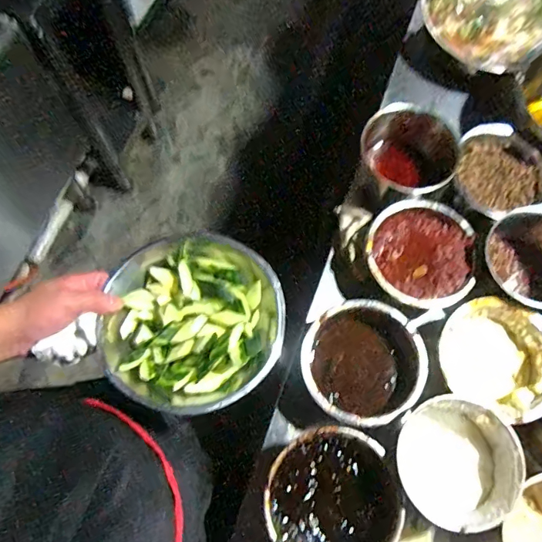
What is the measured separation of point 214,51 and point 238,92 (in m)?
0.165

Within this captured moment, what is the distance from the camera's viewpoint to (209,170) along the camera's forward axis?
164.0cm

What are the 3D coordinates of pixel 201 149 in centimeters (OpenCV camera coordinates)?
(-26.0, -45.4, 170.6)

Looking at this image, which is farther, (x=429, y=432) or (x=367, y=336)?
(x=367, y=336)

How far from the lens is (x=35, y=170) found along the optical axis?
1136 mm

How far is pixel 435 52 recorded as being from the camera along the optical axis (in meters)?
0.874

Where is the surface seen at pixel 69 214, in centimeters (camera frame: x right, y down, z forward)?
(-71.8, -19.6, 160.7)

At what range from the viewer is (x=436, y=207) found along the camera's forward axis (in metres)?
0.689

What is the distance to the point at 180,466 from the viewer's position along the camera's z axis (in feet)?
2.011

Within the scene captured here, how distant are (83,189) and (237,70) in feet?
2.447

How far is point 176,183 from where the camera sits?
164.0 centimetres

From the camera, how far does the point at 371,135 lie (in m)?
0.757

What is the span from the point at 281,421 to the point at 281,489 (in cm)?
9.7

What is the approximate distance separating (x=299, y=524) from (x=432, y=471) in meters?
0.185

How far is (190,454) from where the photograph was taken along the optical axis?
2.037 ft

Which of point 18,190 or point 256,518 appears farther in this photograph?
point 18,190

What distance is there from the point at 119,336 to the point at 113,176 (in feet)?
4.008

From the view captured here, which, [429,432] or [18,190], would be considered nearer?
[429,432]

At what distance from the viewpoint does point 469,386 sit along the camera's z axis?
0.612m

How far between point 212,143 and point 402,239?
1.170m

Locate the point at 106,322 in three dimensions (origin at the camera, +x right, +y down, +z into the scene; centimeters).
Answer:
(-18.4, 5.9, 49.6)

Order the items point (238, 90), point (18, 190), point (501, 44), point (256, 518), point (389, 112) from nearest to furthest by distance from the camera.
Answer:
point (256, 518) → point (389, 112) → point (501, 44) → point (18, 190) → point (238, 90)

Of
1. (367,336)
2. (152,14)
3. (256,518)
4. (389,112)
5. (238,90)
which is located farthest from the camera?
(238,90)
